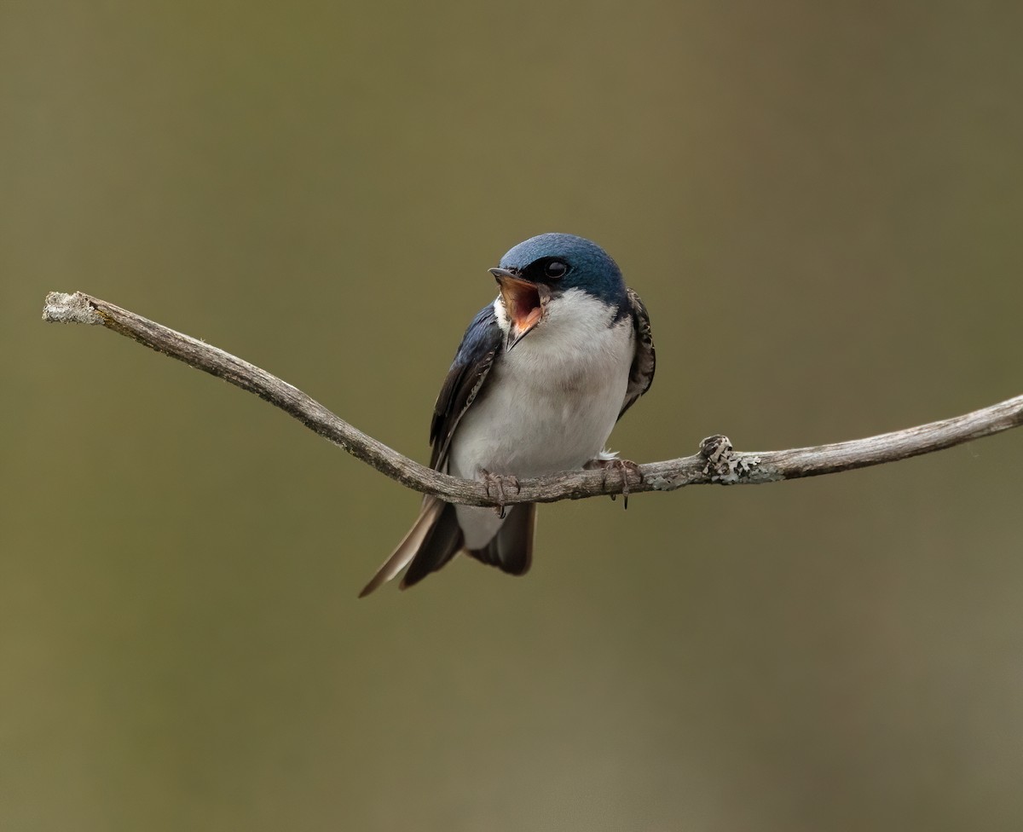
greater camera distance (the bird at (528,399), the surface at (78,309)): the bird at (528,399)
greater camera distance (the surface at (569,261), the surface at (515,558)): the surface at (515,558)
distance camera to the surface at (580,269): 16.6 inches
